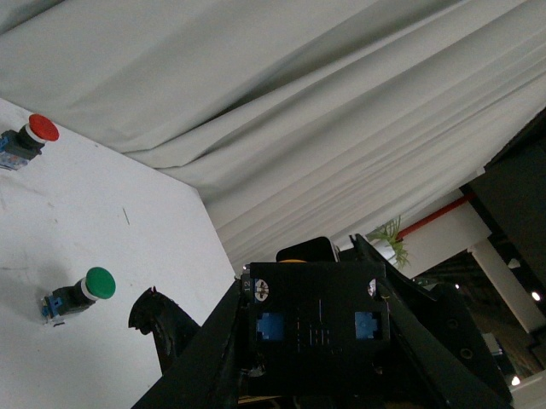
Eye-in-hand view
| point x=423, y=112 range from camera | 41in |
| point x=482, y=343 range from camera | 7in |
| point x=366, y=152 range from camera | 42in |
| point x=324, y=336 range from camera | 3in |
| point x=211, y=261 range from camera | 34in |
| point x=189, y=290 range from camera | 27in |
